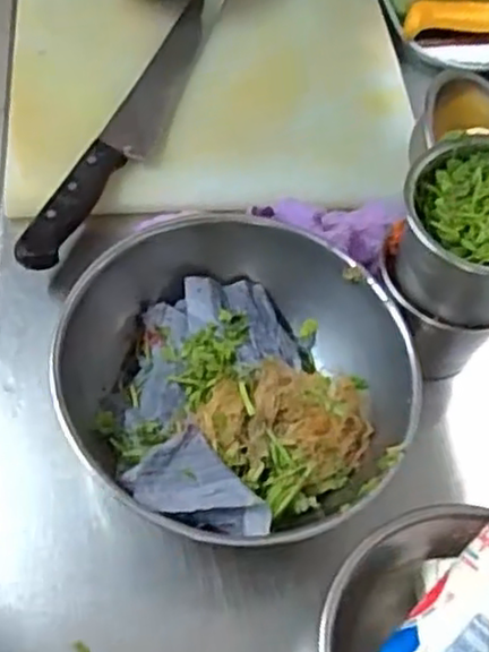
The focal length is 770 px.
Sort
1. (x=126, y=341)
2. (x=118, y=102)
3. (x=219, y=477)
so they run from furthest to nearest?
(x=118, y=102) > (x=126, y=341) > (x=219, y=477)

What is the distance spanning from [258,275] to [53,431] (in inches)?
7.15

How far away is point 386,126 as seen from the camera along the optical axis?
2.251 ft

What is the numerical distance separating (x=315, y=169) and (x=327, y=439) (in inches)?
10.61

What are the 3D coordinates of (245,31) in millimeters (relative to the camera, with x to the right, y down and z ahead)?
(-2, -277, 718)

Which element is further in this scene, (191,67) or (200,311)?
(191,67)

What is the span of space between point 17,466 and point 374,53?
47.5 cm

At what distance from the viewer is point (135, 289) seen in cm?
56.2

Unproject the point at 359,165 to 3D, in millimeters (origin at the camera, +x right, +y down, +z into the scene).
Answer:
(94, -136, 664)

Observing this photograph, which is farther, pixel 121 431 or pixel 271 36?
pixel 271 36

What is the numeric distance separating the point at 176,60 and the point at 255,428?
1.248 feet

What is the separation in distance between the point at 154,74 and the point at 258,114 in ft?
0.328

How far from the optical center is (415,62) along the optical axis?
0.763m

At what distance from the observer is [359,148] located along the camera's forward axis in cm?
67.4

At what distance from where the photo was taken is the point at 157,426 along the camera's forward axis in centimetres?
49.6

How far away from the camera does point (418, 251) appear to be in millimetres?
533

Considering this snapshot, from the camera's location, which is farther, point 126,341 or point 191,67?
point 191,67

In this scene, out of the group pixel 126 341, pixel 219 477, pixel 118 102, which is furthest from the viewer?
pixel 118 102

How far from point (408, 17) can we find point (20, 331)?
46.7 cm

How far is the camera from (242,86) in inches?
27.43

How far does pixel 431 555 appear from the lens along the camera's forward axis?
1.562 feet

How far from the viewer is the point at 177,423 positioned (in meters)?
0.490

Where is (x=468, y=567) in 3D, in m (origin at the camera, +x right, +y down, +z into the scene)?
(0.113, 0.124, 0.423)
